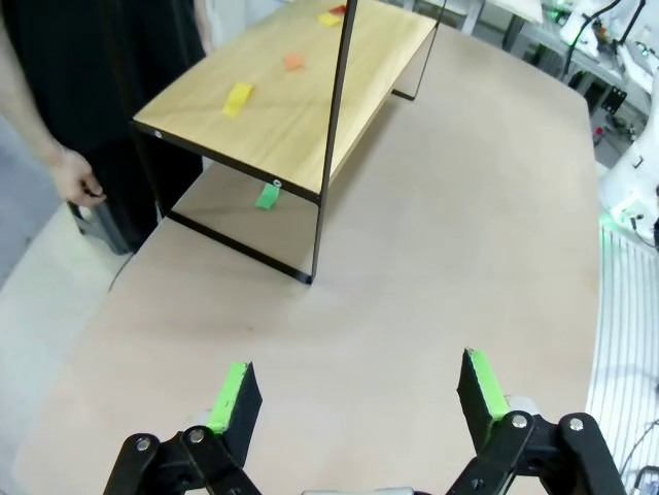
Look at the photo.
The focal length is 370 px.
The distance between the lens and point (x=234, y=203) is forty-six centimetres.
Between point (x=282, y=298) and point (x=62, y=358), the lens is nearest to point (x=282, y=298).
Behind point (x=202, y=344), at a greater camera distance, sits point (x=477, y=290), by seven centimetres.
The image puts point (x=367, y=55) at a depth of thirty-nine centimetres.
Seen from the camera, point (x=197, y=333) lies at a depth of thirty-seven centimetres.
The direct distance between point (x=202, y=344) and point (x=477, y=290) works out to thirty-three centimetres.
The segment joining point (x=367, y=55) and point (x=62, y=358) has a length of one hundred thirty-one centimetres.
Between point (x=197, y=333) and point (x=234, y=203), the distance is seventeen centimetres.
